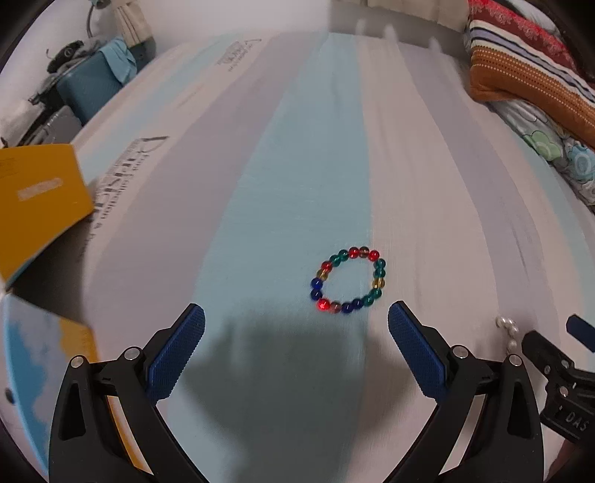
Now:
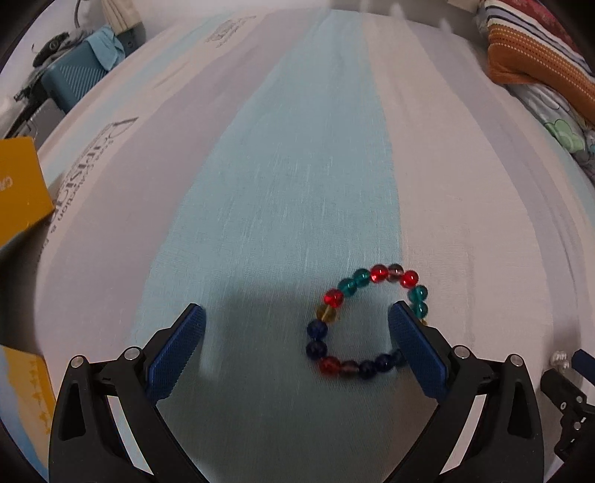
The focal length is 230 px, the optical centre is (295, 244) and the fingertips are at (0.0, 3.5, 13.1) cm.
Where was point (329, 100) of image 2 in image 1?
[326, 129]
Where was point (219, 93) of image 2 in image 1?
[239, 119]
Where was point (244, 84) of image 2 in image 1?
[259, 112]
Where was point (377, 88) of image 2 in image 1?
[363, 115]
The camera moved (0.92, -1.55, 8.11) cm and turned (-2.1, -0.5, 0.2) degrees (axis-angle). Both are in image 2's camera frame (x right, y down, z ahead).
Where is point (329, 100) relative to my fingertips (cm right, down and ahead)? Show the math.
Same point in image 1: (326, 129)
Lens distortion: too large to triangulate
Depth: about 20.1 cm
Right of the camera: about 3.5 cm
Down from the camera: about -14.8 cm
From the fingertips = (right, down, depth) - fingertips = (3.5, -14.8, 20.1) - (0.0, 3.5, 13.1) = (3.5, -18.3, 7.0) cm
Would closing now pinch that exact spot? no
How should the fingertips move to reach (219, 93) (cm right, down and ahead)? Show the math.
Same point in image 1: (239, 119)
Lens distortion: too large to triangulate
Depth: about 22.9 cm
Right of the camera: about -9.4 cm
Down from the camera: about -18.8 cm
From the fingertips = (right, down, depth) - fingertips = (-9.4, -18.8, 22.9) - (0.0, 3.5, 13.1) = (-9.4, -22.3, 9.8) cm
Would closing now pinch that exact spot? no
